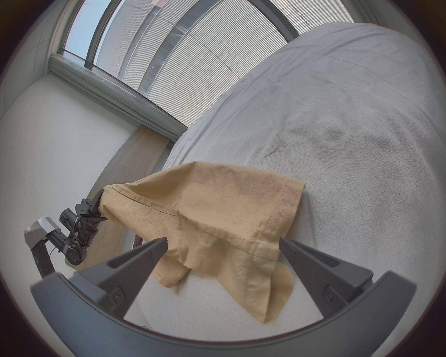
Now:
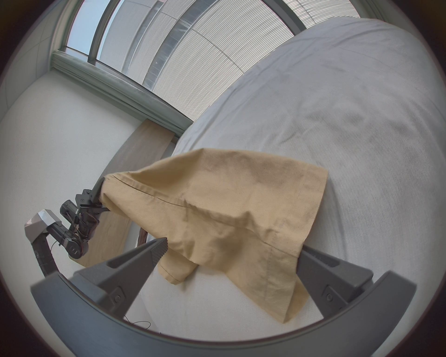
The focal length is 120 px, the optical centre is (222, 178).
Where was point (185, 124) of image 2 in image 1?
[180, 130]
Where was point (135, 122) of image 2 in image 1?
[130, 128]
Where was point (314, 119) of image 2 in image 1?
[296, 134]
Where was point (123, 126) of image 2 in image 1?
[119, 132]
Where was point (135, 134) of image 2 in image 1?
[130, 140]
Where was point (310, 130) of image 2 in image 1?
[292, 145]
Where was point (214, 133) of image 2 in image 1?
[206, 142]
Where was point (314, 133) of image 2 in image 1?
[295, 147]
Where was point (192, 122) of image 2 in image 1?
[187, 128]
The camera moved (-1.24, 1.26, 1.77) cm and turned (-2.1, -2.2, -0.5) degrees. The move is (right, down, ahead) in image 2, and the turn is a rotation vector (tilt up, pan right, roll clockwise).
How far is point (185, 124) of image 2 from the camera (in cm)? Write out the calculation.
In image 1: (180, 130)
Lens distortion: too large to triangulate
Depth: about 124.6 cm
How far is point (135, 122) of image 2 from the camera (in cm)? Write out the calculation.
In image 1: (130, 128)
Lens distortion: too large to triangulate
Depth: about 113.5 cm
